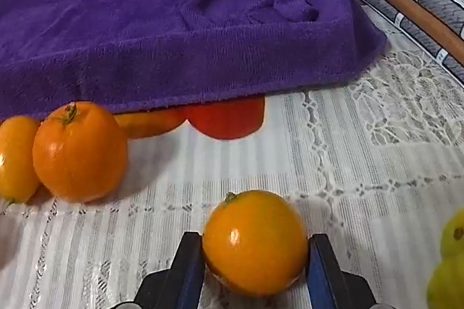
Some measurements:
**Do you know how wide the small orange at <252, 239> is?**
1.3 inches

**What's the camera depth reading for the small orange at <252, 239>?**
4.0 inches

